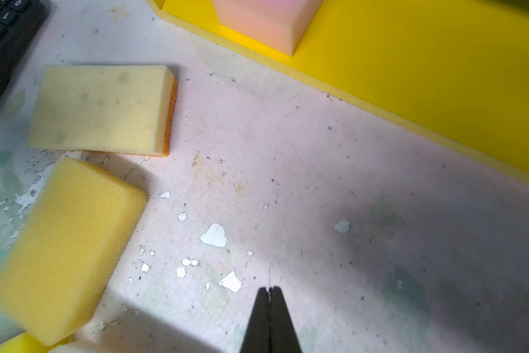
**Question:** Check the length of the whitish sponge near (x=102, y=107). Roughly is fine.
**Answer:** It comes to about 12cm.

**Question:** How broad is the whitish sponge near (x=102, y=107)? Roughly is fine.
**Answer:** 7cm or so.

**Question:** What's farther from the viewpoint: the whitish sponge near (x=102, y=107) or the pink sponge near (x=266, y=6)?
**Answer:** The farther one is the whitish sponge.

